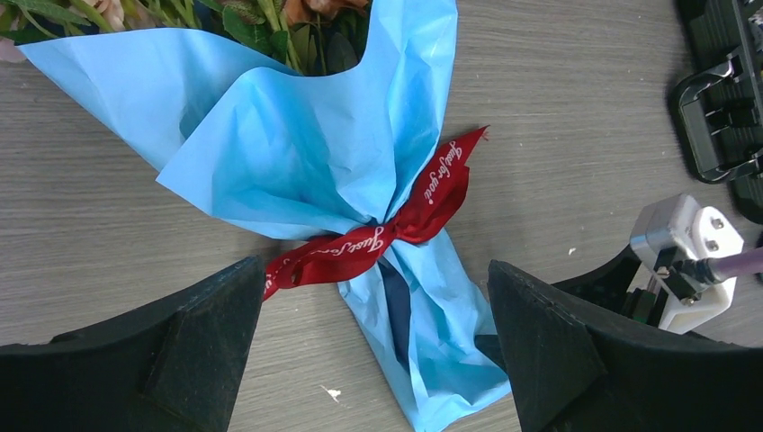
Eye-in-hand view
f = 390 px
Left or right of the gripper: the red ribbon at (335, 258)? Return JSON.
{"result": "left"}
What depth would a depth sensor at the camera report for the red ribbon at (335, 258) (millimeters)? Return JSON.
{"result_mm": 247}
